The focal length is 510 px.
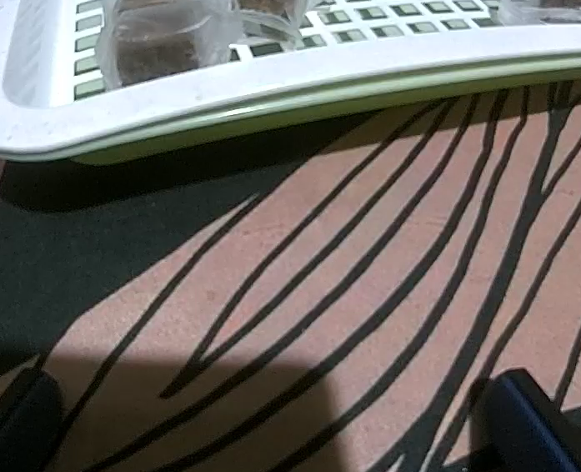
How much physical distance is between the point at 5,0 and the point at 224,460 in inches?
6.87

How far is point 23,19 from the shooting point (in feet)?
0.51

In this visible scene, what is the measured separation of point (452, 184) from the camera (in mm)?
154

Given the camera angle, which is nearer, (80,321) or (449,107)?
(80,321)

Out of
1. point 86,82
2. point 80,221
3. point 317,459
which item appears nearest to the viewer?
point 317,459

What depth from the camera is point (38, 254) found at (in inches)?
5.33

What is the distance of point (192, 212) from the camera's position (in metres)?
0.14

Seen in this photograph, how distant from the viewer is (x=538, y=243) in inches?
5.56

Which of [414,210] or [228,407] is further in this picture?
[414,210]

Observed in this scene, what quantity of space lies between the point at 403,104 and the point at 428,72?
42mm

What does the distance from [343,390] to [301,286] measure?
30mm

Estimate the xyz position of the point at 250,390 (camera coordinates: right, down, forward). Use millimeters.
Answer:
(-9, 36, 116)

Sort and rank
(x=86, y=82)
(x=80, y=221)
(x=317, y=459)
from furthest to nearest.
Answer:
(x=86, y=82) → (x=80, y=221) → (x=317, y=459)

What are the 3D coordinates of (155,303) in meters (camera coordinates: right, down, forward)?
(-0.035, 0.017, 0.128)

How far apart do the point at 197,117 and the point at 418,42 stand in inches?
2.56

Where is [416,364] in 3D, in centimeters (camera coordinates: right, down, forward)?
(3.1, 3.1, 12.0)

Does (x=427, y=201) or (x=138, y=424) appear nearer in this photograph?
(x=138, y=424)

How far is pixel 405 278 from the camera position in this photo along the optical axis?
0.13 meters

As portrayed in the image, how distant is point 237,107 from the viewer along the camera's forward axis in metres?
0.12

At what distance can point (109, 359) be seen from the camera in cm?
11.9

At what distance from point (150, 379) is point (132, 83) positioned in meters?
0.08

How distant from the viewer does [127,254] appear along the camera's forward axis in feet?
0.45
